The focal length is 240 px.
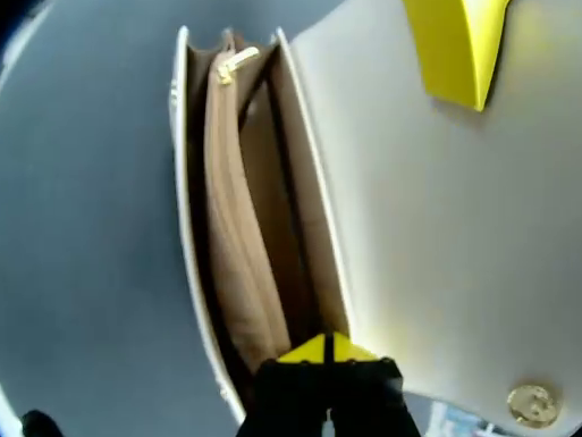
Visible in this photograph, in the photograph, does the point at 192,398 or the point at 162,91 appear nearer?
the point at 192,398

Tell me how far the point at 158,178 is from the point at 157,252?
0.202ft

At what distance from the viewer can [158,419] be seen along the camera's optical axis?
5.63 inches

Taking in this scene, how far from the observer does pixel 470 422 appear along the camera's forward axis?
1510 millimetres

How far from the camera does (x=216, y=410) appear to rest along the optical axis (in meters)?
0.172

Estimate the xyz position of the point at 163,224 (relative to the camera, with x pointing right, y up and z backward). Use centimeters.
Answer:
(-10.8, -0.2, -18.4)

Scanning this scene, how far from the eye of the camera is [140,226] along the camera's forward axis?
174 millimetres

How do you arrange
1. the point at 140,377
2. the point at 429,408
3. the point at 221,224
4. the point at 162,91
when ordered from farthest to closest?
1. the point at 429,408
2. the point at 162,91
3. the point at 140,377
4. the point at 221,224

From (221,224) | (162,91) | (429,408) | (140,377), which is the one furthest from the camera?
(429,408)

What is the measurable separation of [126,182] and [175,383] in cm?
17.8

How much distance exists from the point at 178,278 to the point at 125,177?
0.099 m

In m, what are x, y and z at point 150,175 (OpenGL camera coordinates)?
(-0.123, 0.040, -0.182)

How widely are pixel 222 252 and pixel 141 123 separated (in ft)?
0.574

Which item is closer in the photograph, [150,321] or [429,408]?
[150,321]

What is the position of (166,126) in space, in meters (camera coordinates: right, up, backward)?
(-0.117, 0.086, -0.191)

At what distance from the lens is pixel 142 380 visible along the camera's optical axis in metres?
0.148

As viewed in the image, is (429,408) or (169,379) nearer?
(169,379)

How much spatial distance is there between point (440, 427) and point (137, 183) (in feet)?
12.588

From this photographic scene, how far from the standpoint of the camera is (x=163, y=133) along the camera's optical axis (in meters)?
0.190

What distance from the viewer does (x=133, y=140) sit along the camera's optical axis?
6.92 inches

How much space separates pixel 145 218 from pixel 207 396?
16.9 cm

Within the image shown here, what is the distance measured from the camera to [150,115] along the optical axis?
7.24 inches

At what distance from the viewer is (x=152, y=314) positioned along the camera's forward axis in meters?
0.168
